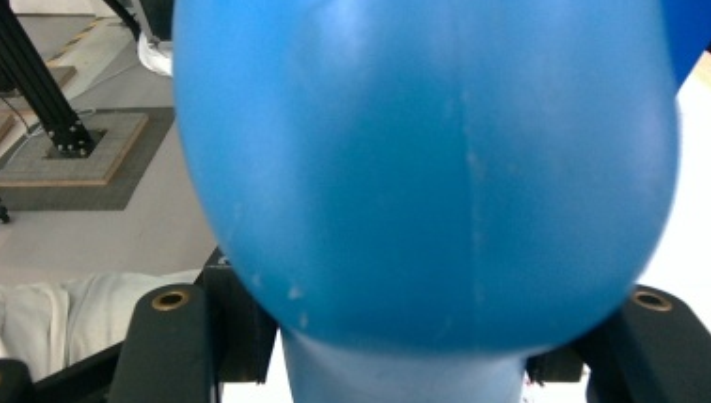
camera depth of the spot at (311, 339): 56 mm
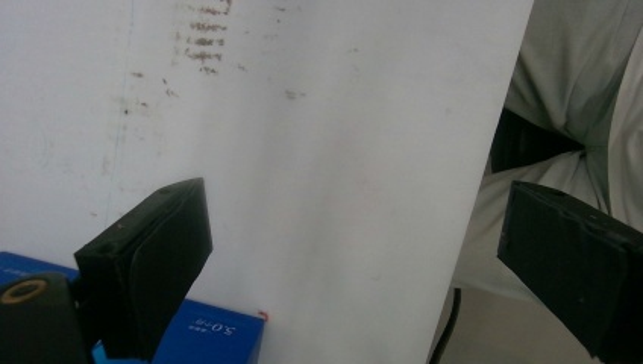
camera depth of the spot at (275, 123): 264 mm
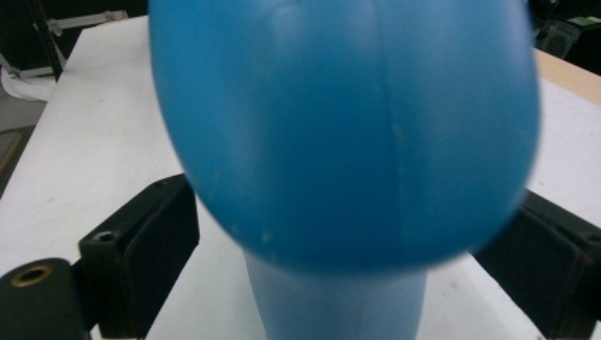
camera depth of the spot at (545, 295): 69 mm
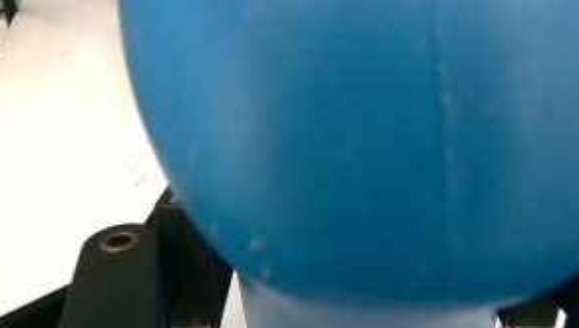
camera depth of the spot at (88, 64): 344 mm
